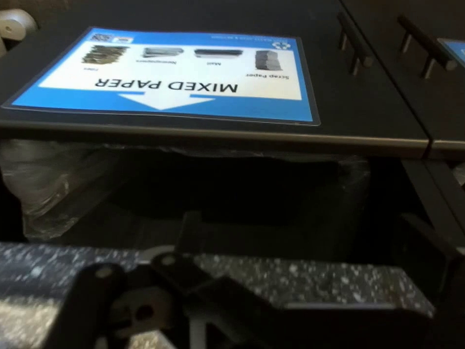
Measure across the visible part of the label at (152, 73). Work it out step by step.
True size ~ 27.9 cm
Opposite edges: (47, 68), (308, 81)
Size in the image = sqrt((308 - 47)**2 + (81 - 68)**2) = 261 px
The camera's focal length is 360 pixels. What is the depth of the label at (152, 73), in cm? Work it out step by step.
Depth = focal length * true size / size in the image = 360 * 27.9 / 261 = 38.5 cm
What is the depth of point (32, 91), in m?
0.346
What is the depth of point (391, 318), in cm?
9.2
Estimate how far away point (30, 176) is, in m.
0.384
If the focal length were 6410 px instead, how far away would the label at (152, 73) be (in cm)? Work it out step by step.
Depth = focal length * true size / size in the image = 6410 * 27.9 / 261 = 685.2 cm
